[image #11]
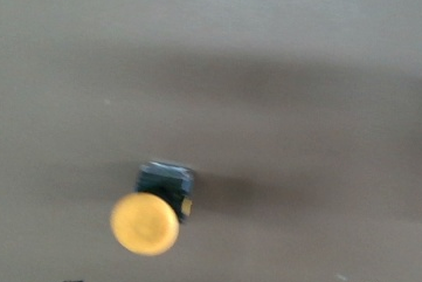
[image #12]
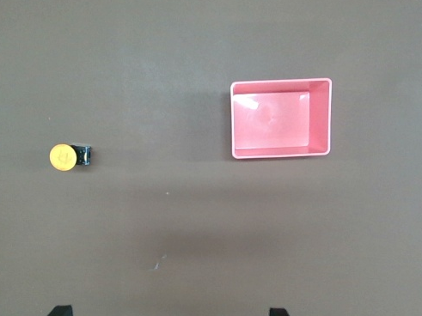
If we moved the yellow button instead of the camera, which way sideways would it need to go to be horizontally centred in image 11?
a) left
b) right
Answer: b
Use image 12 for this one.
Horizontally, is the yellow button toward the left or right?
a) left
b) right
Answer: a
